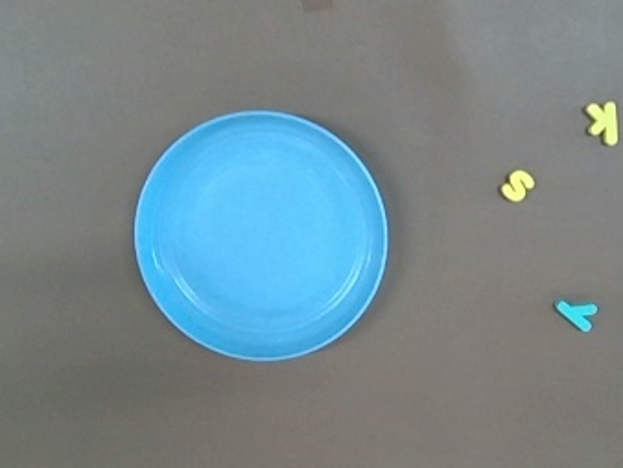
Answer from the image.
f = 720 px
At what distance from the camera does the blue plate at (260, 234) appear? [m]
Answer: 0.579m
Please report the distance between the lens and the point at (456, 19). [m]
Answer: 0.548m
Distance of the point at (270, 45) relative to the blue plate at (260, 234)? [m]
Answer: 0.149m
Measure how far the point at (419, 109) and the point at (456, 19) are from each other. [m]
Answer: 0.074m
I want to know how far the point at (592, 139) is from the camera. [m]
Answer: 0.558m
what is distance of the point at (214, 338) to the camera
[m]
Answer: 0.585m
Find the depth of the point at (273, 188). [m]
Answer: 0.573m
